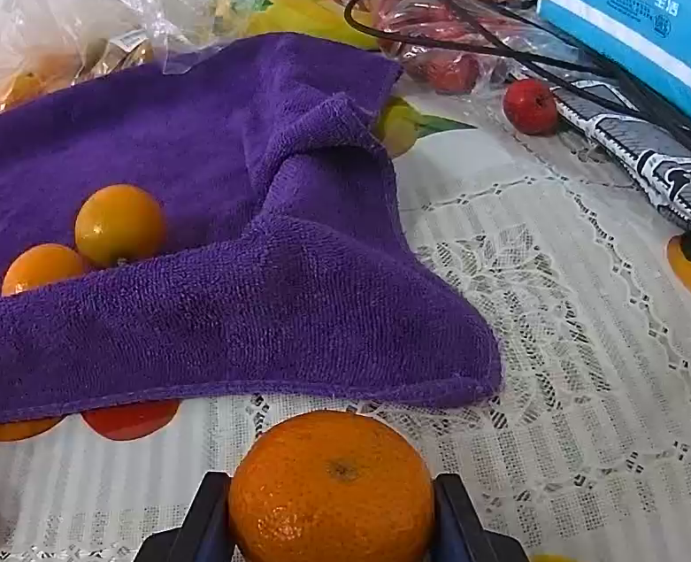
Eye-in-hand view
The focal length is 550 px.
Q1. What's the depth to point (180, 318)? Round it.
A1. 0.14m

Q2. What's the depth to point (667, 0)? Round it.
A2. 0.20m

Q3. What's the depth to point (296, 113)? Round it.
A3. 0.19m

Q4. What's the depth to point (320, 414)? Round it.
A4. 0.11m

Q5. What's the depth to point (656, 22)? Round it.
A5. 0.21m

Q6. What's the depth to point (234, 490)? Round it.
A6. 0.10m

